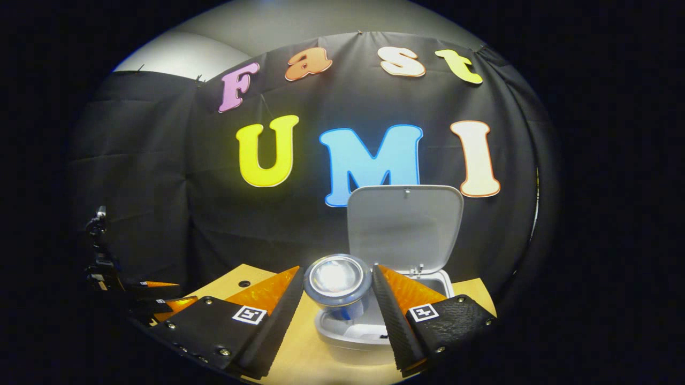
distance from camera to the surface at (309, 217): 0.62 metres
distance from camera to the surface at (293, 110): 0.54 metres
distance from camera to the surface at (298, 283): 0.11 metres
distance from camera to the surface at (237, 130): 0.55 metres
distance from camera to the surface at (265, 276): 0.63 metres
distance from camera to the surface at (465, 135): 0.45 metres
